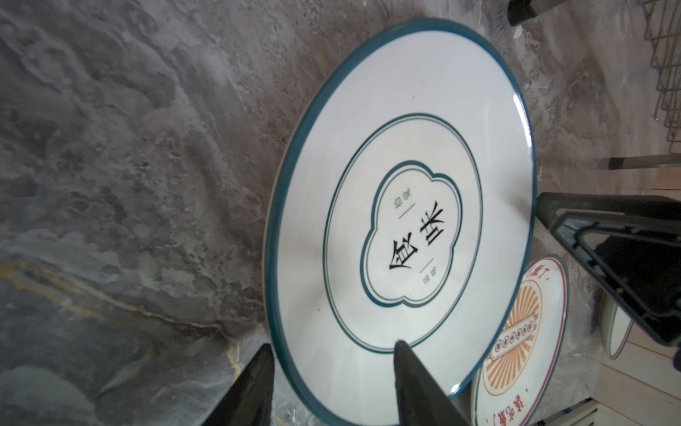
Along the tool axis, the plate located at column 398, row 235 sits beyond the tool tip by 2.0 inches.
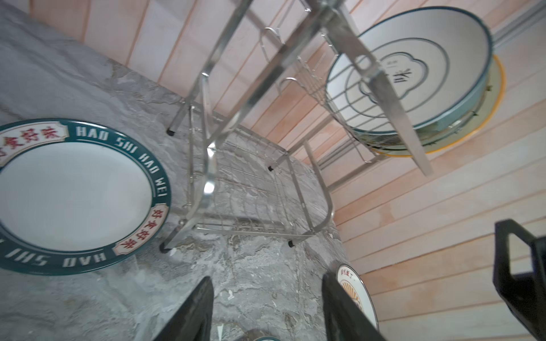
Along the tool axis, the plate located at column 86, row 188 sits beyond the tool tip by 6.3 inches.
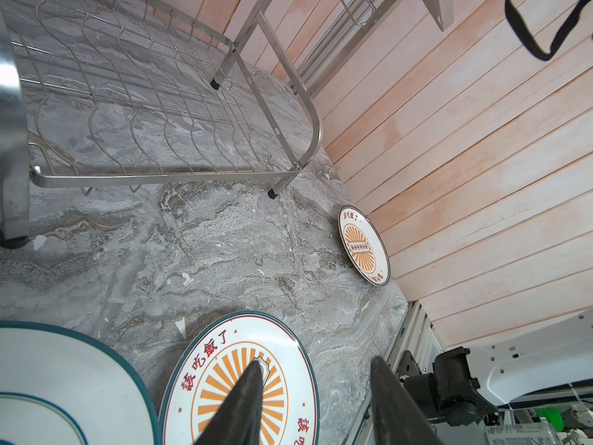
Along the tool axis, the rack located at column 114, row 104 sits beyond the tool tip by 10.6 inches.
